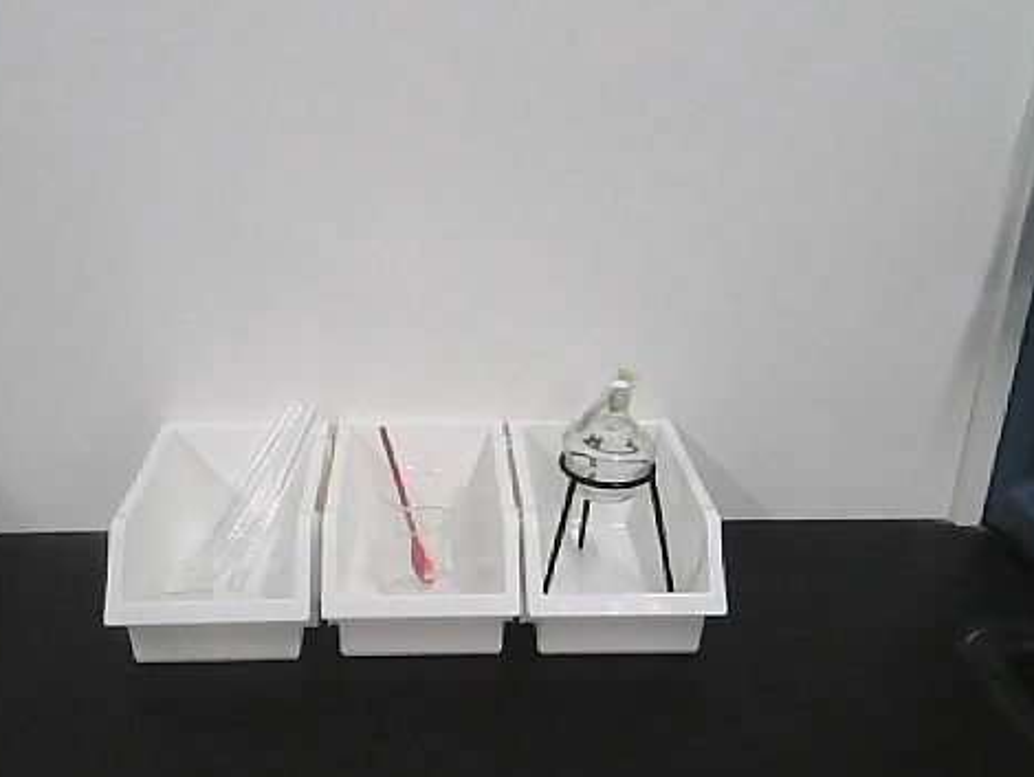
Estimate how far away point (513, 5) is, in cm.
87.2
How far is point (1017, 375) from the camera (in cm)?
99.0
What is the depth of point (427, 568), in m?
0.957
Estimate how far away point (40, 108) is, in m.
0.896
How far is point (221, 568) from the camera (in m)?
0.971
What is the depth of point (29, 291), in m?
0.960
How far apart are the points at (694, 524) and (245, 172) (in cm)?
47.5
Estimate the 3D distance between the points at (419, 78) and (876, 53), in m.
0.381
